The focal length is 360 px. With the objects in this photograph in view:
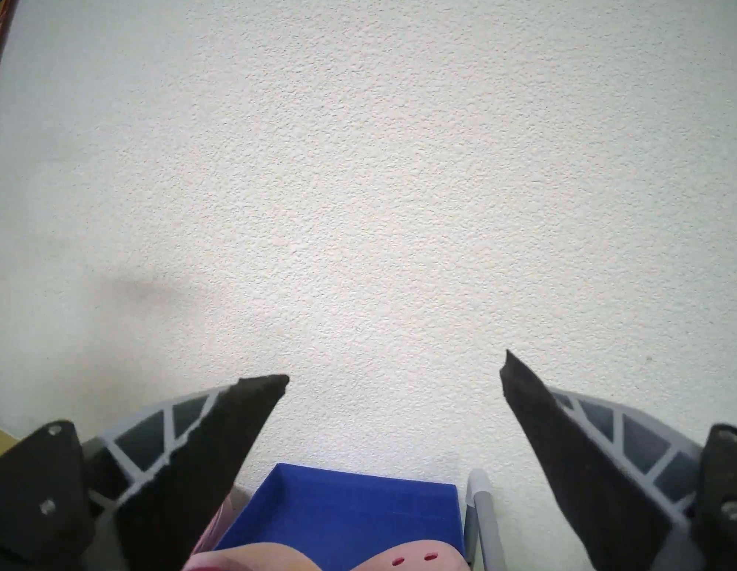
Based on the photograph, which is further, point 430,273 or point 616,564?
point 430,273

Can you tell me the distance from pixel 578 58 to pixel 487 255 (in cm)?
17.0

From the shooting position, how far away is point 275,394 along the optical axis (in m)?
0.108

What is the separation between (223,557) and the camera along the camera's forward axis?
0.320 feet

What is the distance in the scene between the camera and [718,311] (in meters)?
0.246

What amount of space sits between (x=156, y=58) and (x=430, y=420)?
16.73 inches

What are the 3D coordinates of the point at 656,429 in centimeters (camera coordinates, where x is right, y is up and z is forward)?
(6.0, -3.0, 6.4)

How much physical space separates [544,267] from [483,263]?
0.049 metres

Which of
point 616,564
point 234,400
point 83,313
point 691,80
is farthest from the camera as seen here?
point 83,313

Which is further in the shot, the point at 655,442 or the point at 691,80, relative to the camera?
the point at 691,80

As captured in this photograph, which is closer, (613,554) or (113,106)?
(613,554)

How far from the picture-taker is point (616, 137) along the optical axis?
247mm

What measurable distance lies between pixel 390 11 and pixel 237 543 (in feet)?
1.414

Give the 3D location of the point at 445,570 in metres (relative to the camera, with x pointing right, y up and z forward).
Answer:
(0.040, -0.155, 0.175)

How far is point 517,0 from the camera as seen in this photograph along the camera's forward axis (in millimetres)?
246

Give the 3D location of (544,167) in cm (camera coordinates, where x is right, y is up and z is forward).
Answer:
(13.5, 9.1, 26.2)

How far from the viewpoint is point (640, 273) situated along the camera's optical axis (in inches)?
10.12

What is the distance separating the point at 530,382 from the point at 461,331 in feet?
0.657

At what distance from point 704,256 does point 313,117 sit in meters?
0.342

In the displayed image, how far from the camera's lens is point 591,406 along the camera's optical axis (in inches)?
3.05

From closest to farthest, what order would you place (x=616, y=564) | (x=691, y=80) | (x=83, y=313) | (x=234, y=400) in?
(x=616, y=564) < (x=234, y=400) < (x=691, y=80) < (x=83, y=313)

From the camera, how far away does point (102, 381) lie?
381mm

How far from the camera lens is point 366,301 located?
0.306 metres
